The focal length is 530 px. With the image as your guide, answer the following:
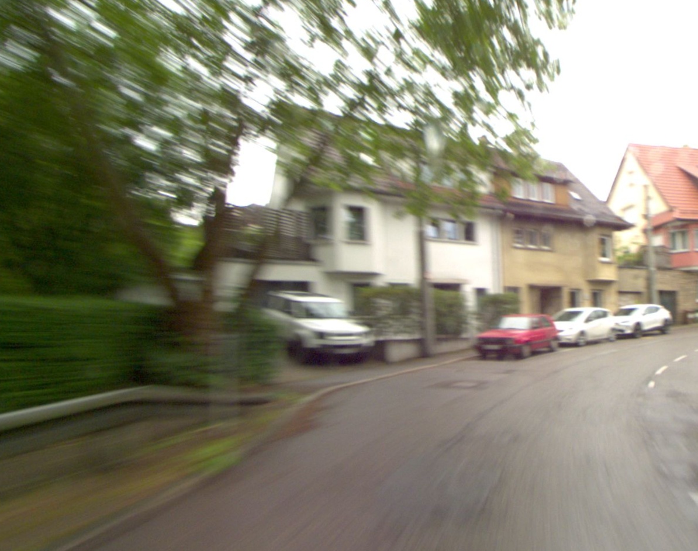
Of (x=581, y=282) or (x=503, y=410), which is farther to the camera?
(x=581, y=282)

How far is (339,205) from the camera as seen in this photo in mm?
20817

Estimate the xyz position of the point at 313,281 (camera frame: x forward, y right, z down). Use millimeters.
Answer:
(20622, -1100, 252)

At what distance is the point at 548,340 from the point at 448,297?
12.7 ft

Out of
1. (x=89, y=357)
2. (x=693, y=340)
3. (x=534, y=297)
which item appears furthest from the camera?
(x=534, y=297)

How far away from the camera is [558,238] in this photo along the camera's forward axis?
83.9ft

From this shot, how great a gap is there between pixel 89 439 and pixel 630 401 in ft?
25.8

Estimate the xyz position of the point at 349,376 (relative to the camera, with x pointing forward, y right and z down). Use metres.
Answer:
(14.23, 0.12, 2.68)

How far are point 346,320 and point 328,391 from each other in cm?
553

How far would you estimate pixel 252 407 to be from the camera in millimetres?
8320

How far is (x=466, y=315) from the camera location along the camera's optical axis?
2291 centimetres

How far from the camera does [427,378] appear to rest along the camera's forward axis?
1298 cm

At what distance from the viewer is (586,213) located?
2602cm

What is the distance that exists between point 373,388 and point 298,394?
1.81 metres

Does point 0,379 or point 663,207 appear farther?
point 663,207

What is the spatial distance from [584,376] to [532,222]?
1473 centimetres

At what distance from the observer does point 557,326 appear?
18.1m

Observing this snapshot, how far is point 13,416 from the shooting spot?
7.68m

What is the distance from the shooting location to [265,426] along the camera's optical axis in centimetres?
767

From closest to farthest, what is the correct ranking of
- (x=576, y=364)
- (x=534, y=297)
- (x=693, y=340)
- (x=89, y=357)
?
(x=89, y=357)
(x=576, y=364)
(x=693, y=340)
(x=534, y=297)

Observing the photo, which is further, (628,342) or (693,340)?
(628,342)

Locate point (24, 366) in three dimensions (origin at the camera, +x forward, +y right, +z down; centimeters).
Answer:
(791, -405, 123)

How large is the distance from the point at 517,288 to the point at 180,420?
20602 millimetres
